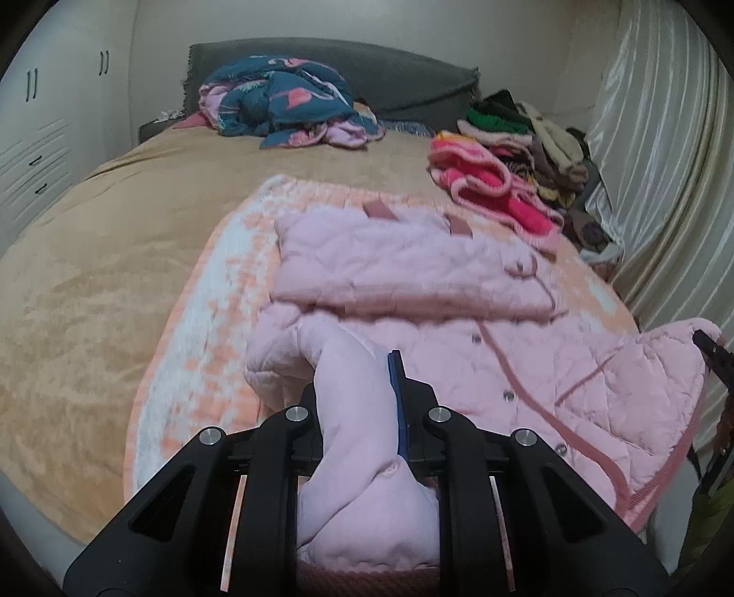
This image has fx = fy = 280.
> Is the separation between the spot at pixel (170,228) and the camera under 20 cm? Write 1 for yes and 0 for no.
0
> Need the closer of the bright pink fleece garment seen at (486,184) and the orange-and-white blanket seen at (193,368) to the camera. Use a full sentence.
Measured from the camera, the closer of the bright pink fleece garment seen at (486,184) and the orange-and-white blanket seen at (193,368) is the orange-and-white blanket.
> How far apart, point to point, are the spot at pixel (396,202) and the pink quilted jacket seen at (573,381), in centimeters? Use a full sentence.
The distance from the spot at pixel (396,202) to the pink quilted jacket seen at (573,381) is 57.1 cm.
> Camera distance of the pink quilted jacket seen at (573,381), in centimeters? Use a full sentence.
The camera is separated from the pink quilted jacket seen at (573,381) by 31.4 cm.
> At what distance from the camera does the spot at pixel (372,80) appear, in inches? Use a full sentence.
From the viewpoint of this photo, the spot at pixel (372,80) is 61.8 in away.
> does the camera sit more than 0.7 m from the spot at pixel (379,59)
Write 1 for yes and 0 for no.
1
